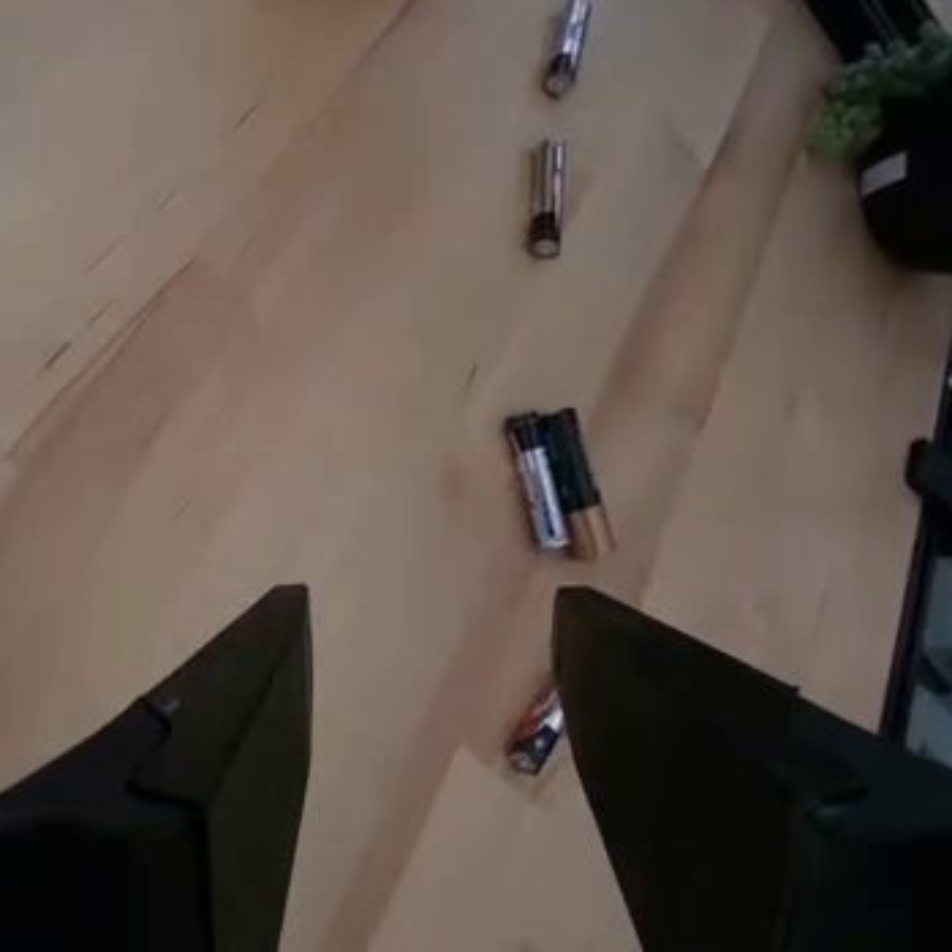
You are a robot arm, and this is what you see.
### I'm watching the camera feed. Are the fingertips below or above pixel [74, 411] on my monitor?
In the photo, the fingertips are below pixel [74, 411].

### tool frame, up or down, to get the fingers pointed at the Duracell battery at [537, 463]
Move the gripper down.

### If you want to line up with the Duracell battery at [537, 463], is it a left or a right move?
Right, no doubt.

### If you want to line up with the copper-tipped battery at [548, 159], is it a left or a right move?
Right, no doubt.

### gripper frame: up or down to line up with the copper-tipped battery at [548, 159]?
The gripper should go up.

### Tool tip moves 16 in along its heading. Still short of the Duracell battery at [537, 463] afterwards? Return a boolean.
False

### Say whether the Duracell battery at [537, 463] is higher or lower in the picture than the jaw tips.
The Duracell battery at [537, 463] is higher in the picture.

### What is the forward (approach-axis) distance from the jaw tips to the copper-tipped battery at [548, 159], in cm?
The copper-tipped battery at [548, 159] is 22.9 cm ahead.

